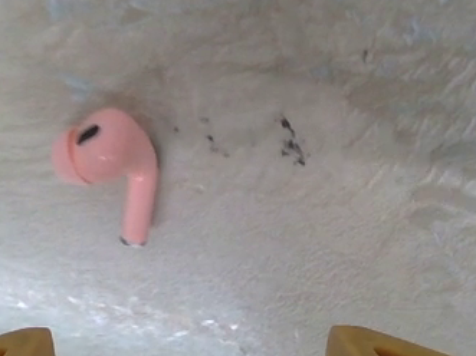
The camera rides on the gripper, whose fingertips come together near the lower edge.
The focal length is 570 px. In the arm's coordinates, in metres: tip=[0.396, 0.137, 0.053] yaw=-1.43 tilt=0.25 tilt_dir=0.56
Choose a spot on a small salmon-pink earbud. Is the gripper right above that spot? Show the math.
Small salmon-pink earbud: pixel (108, 147)
Going straight down, the gripper lands at: (210, 251)
Gap right in the picture ≈ -0.021 m
Gap up in the picture ≈ 0.027 m
Picture right, in the arm's axes = (cos(yaw), sin(yaw)) = (cos(-1.43), sin(-1.43)) = (0.140, -0.990)
Picture up, in the arm's axes = (-sin(yaw), cos(yaw)) = (0.990, 0.140)
Move = gap right × picture right + gap up × picture up = -0.021 × (0.140, -0.990) + 0.027 × (0.990, 0.140) = (0.024, 0.025) m
New position = tip + move = (0.396, 0.137) + (0.024, 0.025) = (0.420, 0.162) m
Length of the move = √(0.024² + 0.025²) = 0.035 m
Lined up (within 0.02 m)? 0.035 ≥ 0.02, so no
